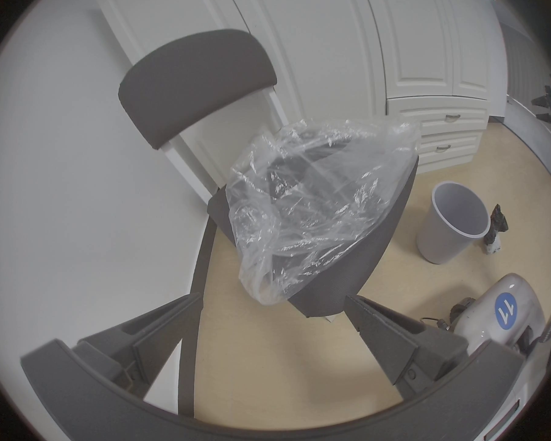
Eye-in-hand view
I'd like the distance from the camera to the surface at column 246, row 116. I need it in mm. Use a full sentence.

In camera coordinates, the surface at column 246, row 116 has a depth of 493 millimetres.

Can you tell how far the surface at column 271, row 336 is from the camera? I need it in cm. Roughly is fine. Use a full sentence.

The estimated depth of the surface at column 271, row 336 from the camera is 51 centimetres.

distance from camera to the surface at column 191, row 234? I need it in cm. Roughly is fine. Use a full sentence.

From where the picture was taken, the surface at column 191, row 234 is about 77 centimetres away.

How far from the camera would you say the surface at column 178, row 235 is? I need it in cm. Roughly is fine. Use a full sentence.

Seen from the camera, the surface at column 178, row 235 lies at a depth of 69 centimetres.

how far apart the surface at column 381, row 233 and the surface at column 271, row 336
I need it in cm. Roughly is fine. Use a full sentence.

As the crow flies, the surface at column 381, row 233 to the surface at column 271, row 336 is 55 centimetres.

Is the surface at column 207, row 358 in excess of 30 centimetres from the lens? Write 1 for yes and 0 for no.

1

